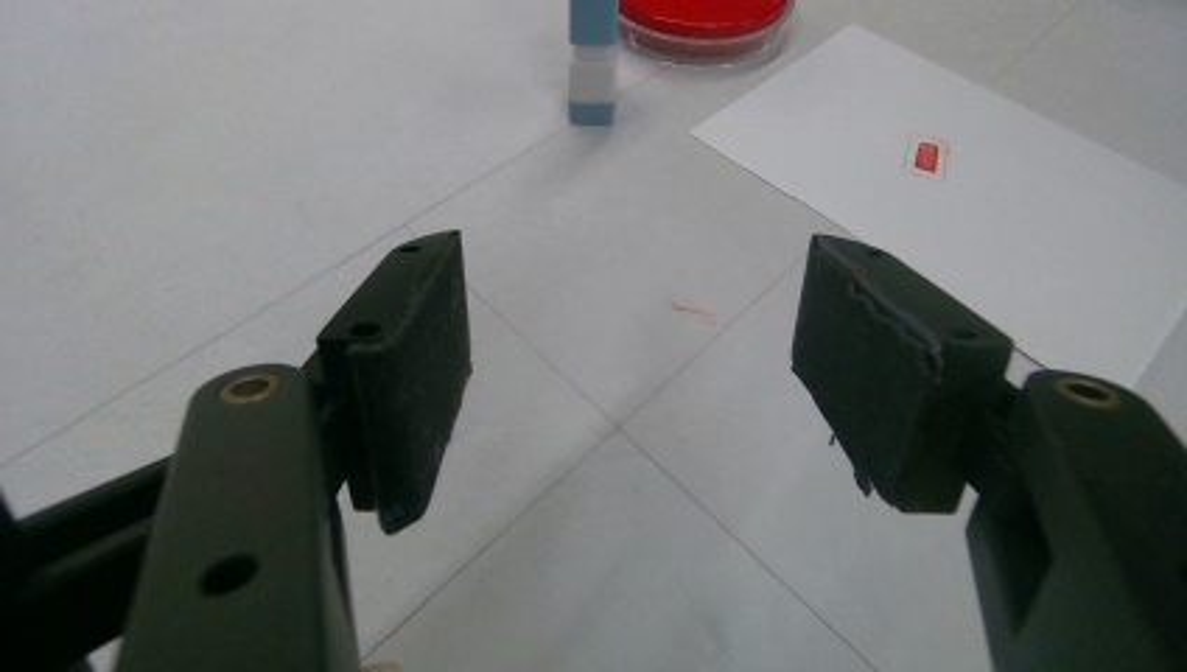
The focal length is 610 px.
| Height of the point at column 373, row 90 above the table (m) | 0.000 |
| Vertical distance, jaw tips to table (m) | 0.051 |
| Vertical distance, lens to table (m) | 0.139 |
